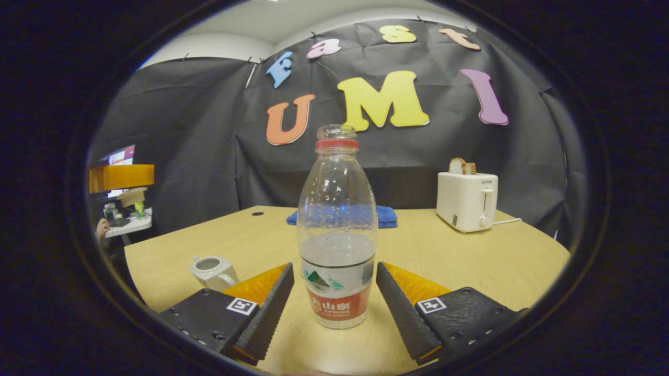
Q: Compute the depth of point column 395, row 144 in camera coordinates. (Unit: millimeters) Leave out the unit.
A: 595
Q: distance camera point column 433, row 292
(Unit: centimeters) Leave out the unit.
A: 8.3
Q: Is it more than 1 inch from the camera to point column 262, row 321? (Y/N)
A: Y
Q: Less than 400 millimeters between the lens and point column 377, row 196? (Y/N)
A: N
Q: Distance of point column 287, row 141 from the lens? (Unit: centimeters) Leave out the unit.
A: 81.5
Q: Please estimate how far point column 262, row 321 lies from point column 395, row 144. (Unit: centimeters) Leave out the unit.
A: 68.6
